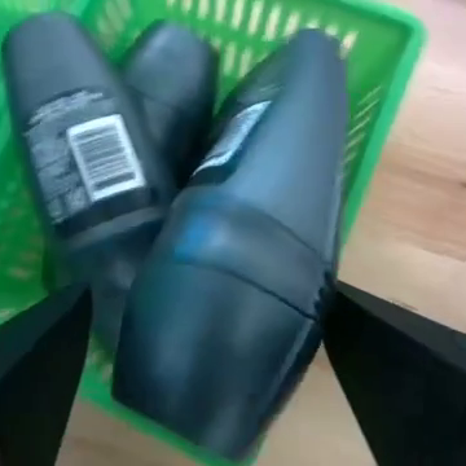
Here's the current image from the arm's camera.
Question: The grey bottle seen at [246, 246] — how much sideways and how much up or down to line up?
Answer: right by 0.3 centimetres and up by 2.5 centimetres

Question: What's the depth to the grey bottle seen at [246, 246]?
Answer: 8.1 centimetres

